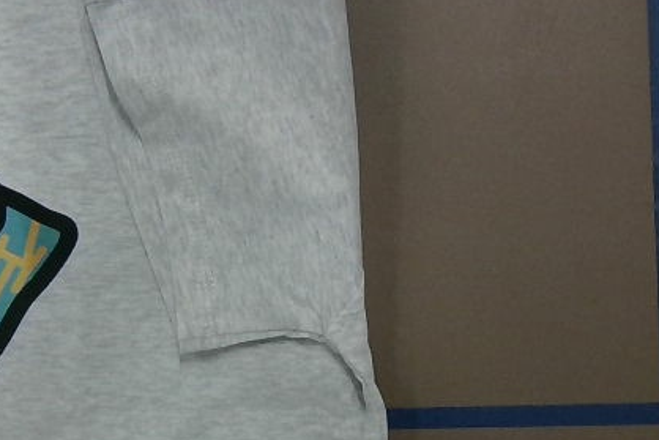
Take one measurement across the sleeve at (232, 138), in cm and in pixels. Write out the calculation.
Real size ≈ 11.7 cm
Edge pixels: (114, 148), (356, 128)
Size in pixels = √((356 − 114)² + (148 − 128)²) = 243 px
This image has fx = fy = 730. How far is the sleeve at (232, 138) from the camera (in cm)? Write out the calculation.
Distance from the camera = focal length × real size / size in pixels = 730 × 11.7 / 243 = 35.1 cm
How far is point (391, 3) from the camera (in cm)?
34.6
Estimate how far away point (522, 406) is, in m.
0.337
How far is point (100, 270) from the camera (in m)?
0.350
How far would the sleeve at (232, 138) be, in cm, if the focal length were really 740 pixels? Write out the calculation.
Distance from the camera = focal length × real size / size in pixels = 740 × 11.7 / 243 = 35.6 cm
